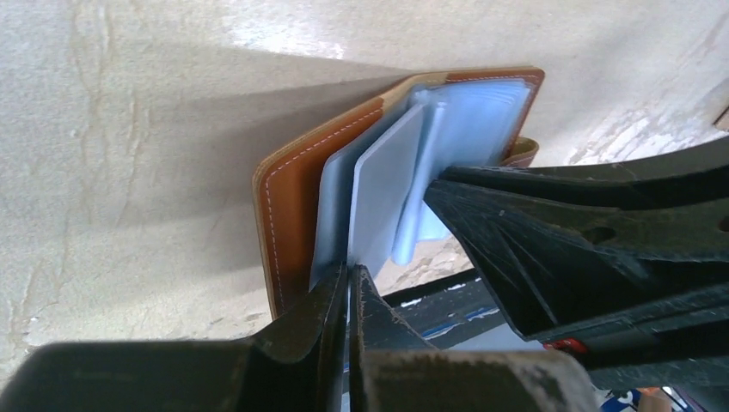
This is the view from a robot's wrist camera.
(1) Camera distance of the wallet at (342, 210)? In centimetres, please.
Solution: 12.3
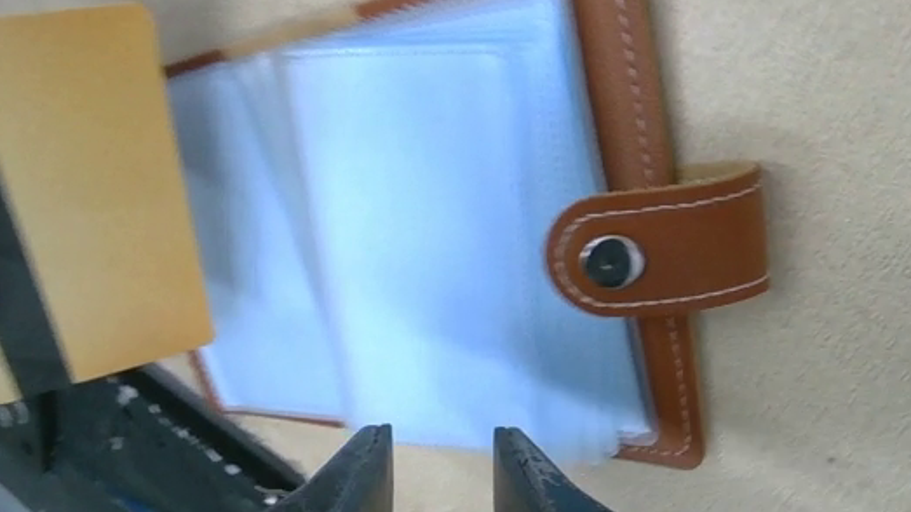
(2) Camera distance of the dark round snap? In centimetres, please.
Solution: 12.1
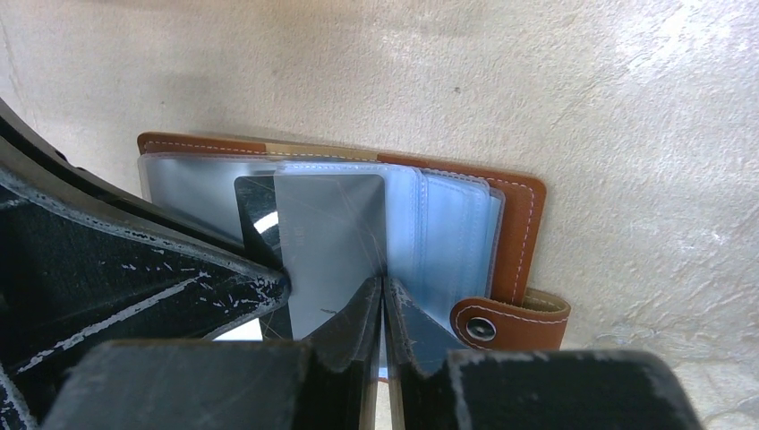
(3) Camera distance of the wallet at (512, 320)? In centimetres, please.
Solution: 12.8
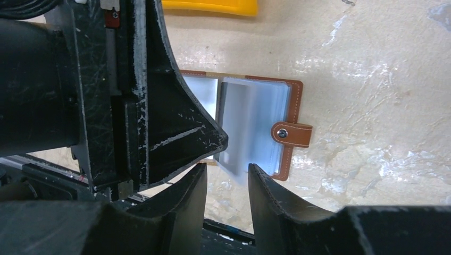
(4) Camera distance of the wallet at (251, 103)? In centimetres, please.
Solution: 24.0
